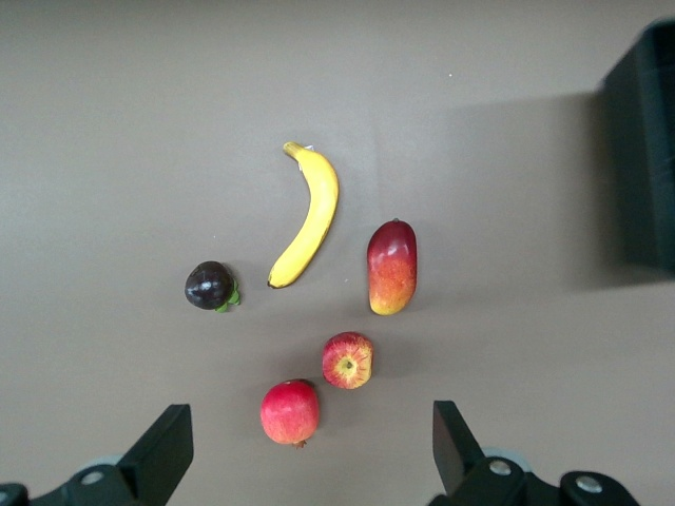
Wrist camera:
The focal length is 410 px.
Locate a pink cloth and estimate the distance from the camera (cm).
I can't spot any pink cloth.

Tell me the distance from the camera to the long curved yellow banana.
Depth: 52.6 cm.

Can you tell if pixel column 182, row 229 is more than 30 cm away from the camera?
Yes

